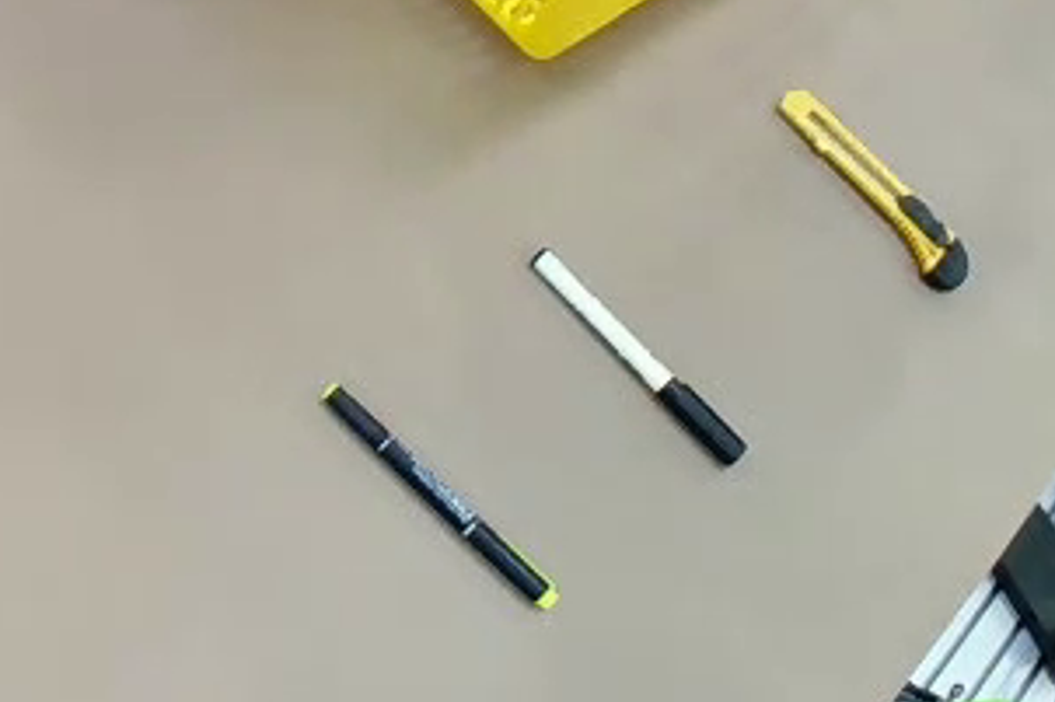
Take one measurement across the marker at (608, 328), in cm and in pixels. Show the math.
Actual span ≈ 13.5 cm
Opposite edges: (536, 256), (736, 456)
Span in the image = √((736 - 536)² + (456 - 256)²) = 283 px
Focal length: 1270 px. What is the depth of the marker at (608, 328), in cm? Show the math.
Distance = focal length × actual span / span in the image = 1270 × 13.5 / 283 = 60.6 cm
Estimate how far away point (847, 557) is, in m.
0.60
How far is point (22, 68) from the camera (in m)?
0.56
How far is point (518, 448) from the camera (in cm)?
56.8
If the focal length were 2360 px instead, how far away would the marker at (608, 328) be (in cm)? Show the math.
Distance = focal length × actual span / span in the image = 2360 × 13.5 / 283 = 112.6 cm
